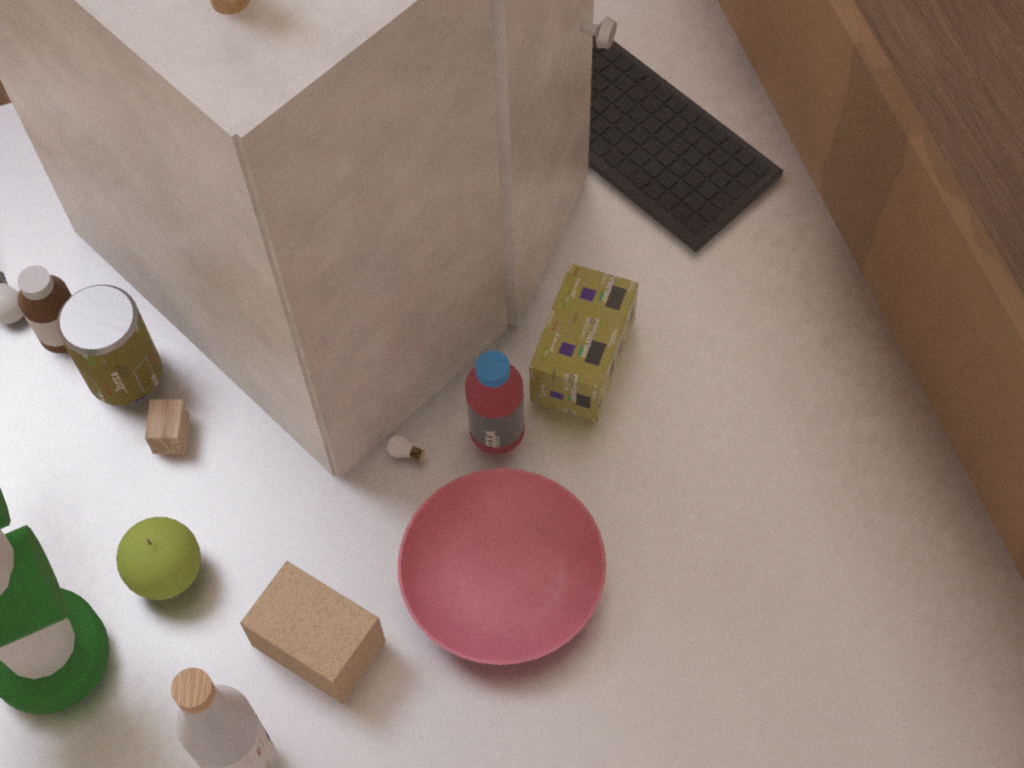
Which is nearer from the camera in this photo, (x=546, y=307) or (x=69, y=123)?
(x=69, y=123)

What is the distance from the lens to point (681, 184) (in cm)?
161.8

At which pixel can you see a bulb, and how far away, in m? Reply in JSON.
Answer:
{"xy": [404, 448], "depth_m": 1.489}

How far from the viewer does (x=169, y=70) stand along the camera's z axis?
3.443 ft

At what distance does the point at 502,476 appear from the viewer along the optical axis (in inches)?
57.33

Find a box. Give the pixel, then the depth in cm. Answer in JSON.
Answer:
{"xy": [583, 342], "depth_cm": 147.5}

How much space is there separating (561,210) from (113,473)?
0.499 m

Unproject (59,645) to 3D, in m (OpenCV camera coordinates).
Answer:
(-0.383, 0.222, 1.358)

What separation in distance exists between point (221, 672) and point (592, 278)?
0.494 m

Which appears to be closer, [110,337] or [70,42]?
[70,42]

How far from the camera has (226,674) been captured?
1.411m

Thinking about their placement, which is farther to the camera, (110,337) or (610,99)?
(610,99)

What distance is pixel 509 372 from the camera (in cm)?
140.7

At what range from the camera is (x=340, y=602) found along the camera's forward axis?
1.371 m

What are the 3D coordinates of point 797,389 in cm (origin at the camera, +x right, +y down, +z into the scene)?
(27.2, 0.5, 152.8)

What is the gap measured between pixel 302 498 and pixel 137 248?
10.78 inches

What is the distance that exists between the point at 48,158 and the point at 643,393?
23.52 inches

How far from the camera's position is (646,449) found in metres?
1.502

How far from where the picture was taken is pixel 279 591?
1377 mm
